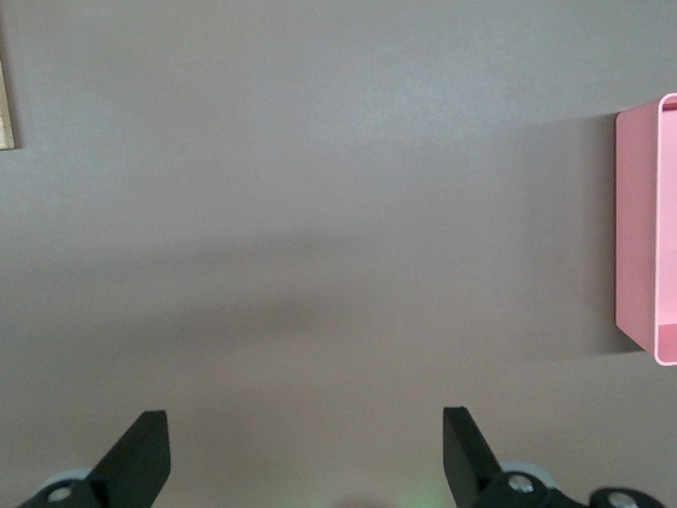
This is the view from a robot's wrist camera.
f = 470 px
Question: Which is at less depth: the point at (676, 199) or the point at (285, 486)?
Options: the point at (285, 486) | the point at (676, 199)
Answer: the point at (676, 199)

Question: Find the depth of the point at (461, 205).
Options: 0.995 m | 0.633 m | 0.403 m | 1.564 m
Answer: 0.633 m

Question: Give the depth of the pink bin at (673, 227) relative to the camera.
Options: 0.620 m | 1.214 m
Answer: 0.620 m

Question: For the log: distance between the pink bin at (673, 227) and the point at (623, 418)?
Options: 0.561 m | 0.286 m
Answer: 0.286 m

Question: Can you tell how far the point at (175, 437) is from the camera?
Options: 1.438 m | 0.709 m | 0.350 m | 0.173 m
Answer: 0.709 m

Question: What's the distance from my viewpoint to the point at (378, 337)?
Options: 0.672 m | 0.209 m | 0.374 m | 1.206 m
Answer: 0.672 m

